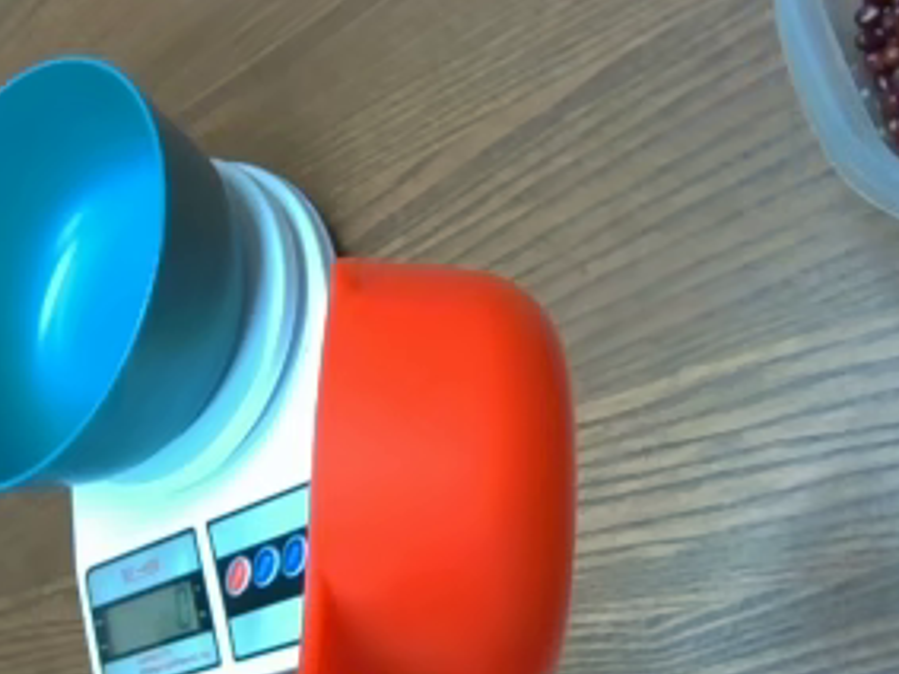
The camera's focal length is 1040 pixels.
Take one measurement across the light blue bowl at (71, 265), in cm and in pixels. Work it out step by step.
Actual size ≈ 15.9 cm
Edge pixels: (68, 58), (68, 481)
Size in the image = 481 − 58 = 423 px
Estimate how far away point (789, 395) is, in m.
0.301
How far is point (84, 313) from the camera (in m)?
0.449
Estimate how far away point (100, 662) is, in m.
0.433
